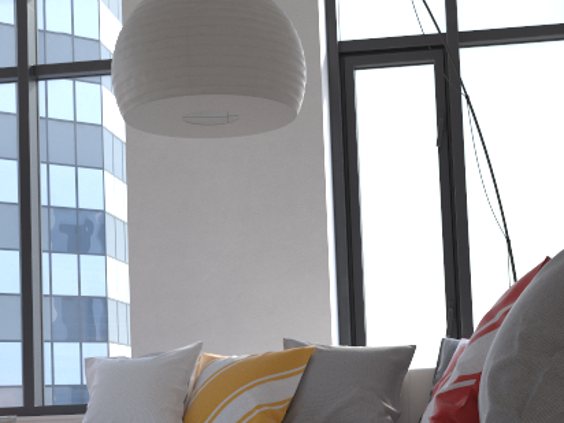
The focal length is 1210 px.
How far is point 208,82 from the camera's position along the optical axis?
3.52 m

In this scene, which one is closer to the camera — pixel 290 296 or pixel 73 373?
pixel 290 296

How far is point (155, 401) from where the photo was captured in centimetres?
467

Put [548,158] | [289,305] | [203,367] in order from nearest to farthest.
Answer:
1. [203,367]
2. [289,305]
3. [548,158]

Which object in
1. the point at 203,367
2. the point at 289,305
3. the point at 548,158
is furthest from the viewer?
the point at 548,158

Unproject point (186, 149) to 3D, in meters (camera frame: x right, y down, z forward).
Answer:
(-0.47, -0.30, 6.09)

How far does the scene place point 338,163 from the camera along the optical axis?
20.7 feet

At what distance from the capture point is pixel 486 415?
2.12m

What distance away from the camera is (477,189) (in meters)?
6.31

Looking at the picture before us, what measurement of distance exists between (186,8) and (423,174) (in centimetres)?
300

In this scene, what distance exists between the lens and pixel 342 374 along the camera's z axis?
465cm

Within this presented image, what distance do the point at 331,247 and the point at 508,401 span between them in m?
3.97

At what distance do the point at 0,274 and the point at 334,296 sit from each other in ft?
6.16

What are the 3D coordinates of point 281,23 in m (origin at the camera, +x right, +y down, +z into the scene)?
(0.00, -0.55, 3.67)

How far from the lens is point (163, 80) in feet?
11.6

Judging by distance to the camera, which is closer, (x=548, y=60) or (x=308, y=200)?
(x=308, y=200)

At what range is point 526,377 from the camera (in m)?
2.11

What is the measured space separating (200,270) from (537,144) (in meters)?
1.86

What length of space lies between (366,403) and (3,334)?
2.70m

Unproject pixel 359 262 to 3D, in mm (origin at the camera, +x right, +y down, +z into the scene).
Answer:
(401, 264, 6287)

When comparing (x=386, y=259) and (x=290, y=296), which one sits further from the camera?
(x=386, y=259)

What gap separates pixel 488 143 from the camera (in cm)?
634

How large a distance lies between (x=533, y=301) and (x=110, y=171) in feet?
15.3
